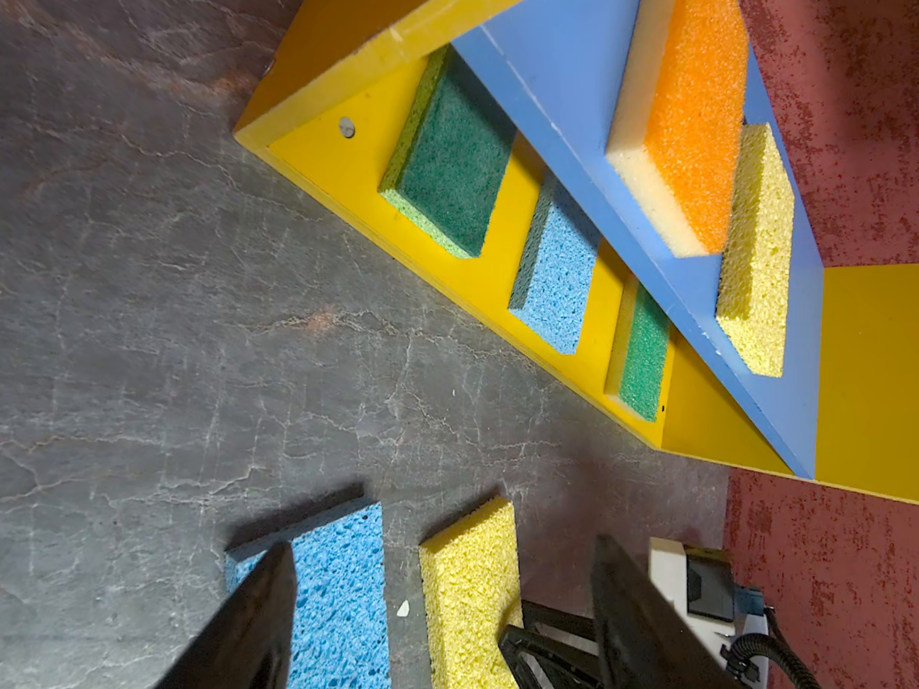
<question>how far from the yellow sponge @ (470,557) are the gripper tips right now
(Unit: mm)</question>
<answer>236</answer>
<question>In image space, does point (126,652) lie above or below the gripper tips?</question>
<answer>below</answer>
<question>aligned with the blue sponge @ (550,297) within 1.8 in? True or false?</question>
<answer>false</answer>
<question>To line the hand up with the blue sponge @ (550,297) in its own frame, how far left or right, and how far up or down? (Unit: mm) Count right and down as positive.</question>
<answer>[83, 76]</answer>
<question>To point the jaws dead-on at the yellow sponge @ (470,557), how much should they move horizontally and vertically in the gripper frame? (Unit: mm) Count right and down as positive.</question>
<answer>[19, 189]</answer>
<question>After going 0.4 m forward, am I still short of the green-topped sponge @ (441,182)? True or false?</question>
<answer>false</answer>
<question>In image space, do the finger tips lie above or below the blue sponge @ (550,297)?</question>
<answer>below</answer>
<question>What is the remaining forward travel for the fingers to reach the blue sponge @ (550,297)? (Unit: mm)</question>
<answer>252</answer>
